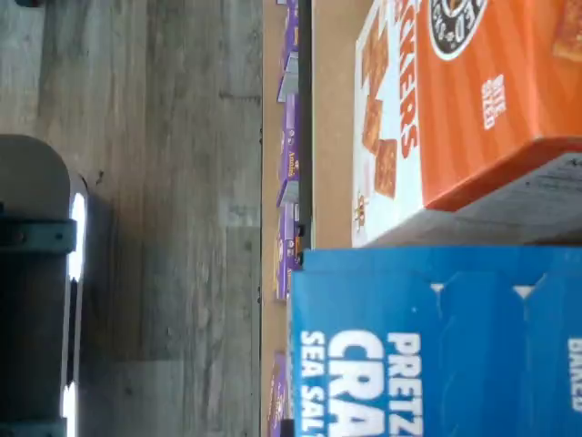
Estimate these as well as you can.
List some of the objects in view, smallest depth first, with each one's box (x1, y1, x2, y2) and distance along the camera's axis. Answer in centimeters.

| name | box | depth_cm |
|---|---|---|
| orange cracker box | [352, 0, 582, 247] | 16.8 |
| purple box | [275, 204, 300, 300] | 79.0 |
| purple box | [267, 352, 288, 437] | 79.6 |
| purple box | [276, 94, 300, 207] | 81.5 |
| purple box | [277, 0, 299, 103] | 95.9 |

